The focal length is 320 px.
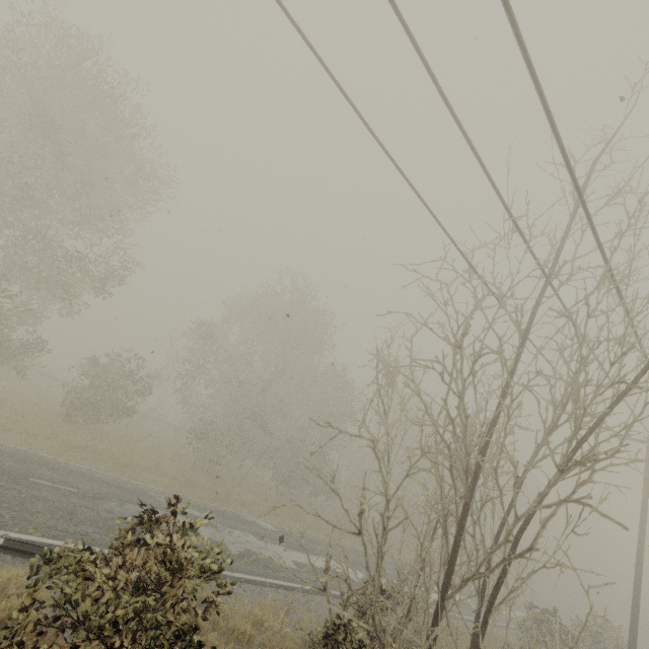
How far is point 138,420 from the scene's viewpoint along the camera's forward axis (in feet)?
85.6

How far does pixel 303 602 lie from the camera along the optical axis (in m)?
12.1

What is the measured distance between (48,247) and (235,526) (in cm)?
1727

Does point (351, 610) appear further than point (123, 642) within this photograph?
Yes

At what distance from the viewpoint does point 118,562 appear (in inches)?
201

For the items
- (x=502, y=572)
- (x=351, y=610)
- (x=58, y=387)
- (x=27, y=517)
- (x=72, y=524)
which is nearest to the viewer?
(x=502, y=572)

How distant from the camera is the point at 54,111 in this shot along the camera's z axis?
15852 mm

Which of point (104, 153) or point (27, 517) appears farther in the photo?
point (104, 153)

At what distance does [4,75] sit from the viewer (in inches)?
566

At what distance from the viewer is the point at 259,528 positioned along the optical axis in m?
17.3

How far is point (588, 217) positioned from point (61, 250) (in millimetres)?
21287

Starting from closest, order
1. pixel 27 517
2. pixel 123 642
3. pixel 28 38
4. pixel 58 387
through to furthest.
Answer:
pixel 123 642, pixel 27 517, pixel 28 38, pixel 58 387

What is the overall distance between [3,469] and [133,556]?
33.9 feet

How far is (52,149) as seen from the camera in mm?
13727

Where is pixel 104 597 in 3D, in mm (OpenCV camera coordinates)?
(-3029, 3770, 4477)

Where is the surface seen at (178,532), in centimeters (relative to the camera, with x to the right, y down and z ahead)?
(-253, 363, 565)

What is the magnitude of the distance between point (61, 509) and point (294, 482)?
18.8 meters

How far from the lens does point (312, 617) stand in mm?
11352

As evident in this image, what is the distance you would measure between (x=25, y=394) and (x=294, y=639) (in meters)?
24.2

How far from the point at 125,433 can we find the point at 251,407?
10.3 meters

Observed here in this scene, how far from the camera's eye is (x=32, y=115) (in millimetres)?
13609

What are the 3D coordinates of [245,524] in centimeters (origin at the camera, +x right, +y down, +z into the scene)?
(-409, 1043, 1691)

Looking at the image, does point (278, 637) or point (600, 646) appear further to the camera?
point (600, 646)
